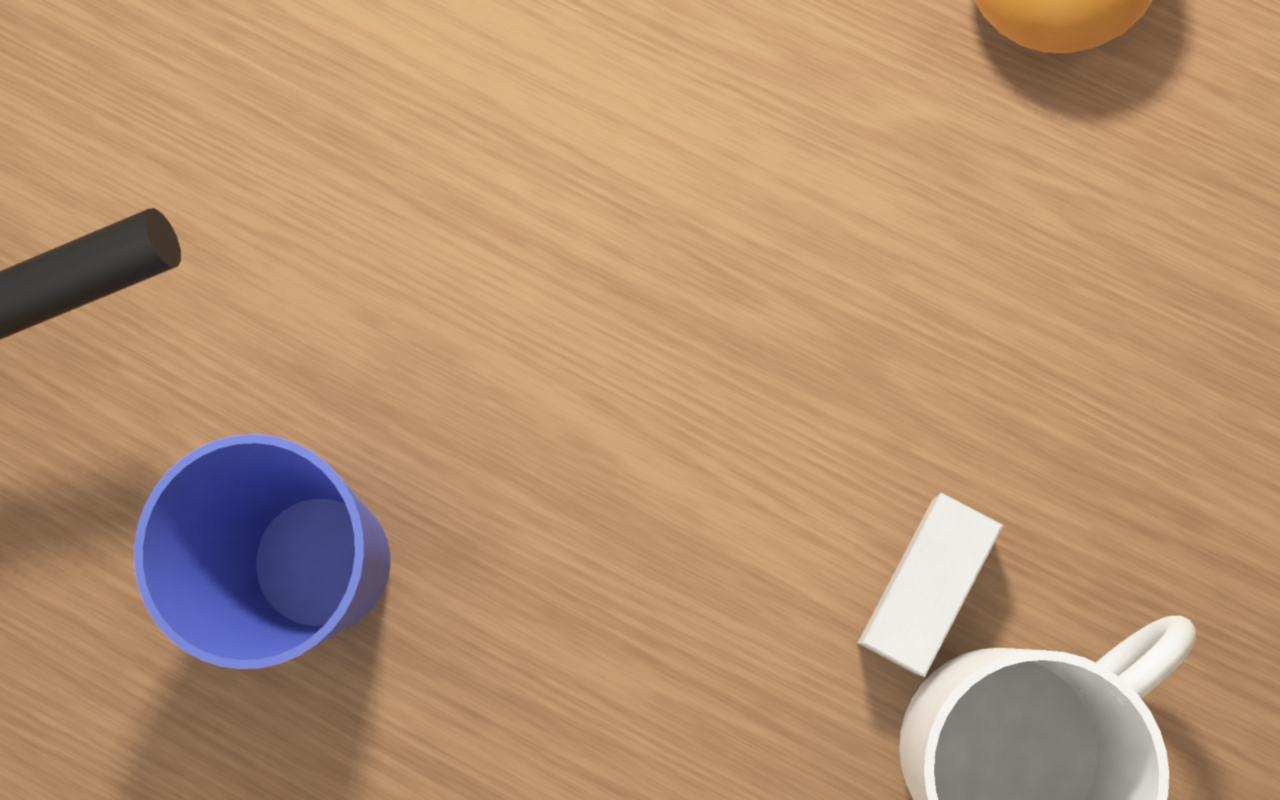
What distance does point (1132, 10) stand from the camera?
2.163 ft

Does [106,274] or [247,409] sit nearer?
[106,274]

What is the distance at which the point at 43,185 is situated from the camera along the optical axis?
2.404ft

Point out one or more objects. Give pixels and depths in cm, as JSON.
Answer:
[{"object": "box", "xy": [930, 584], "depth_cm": 64.7}, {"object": "mug", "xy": [1044, 723], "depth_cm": 67.1}]

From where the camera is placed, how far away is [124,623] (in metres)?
0.706

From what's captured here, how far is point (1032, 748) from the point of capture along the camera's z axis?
0.670 metres

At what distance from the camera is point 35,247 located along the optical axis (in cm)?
72.9

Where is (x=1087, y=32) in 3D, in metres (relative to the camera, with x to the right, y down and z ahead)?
(0.167, -0.137, 0.662)

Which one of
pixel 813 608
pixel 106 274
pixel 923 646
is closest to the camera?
pixel 106 274

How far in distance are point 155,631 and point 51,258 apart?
172 millimetres

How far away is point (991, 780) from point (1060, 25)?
0.284 m

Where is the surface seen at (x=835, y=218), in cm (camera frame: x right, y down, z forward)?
(7.8, -7.2, 70.6)

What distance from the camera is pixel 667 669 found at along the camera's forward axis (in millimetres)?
688

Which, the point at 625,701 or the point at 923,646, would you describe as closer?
the point at 923,646

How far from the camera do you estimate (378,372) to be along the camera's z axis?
0.712m

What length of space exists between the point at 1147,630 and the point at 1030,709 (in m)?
0.062

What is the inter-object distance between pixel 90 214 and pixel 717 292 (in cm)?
26.1

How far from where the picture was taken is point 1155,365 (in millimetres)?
689
